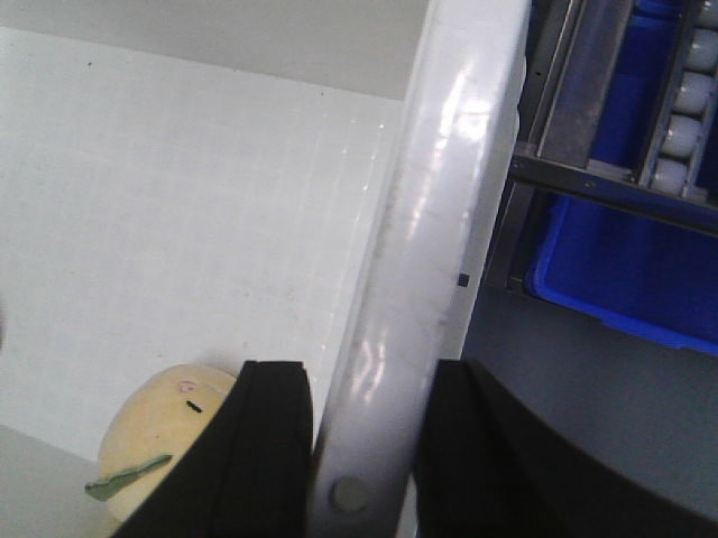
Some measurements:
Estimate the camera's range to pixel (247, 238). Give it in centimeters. approximately 34.2 centimetres
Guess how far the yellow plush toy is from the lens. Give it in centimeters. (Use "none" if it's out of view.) approximately 26.2 centimetres
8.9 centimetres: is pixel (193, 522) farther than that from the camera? no
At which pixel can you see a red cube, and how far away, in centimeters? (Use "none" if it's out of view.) none
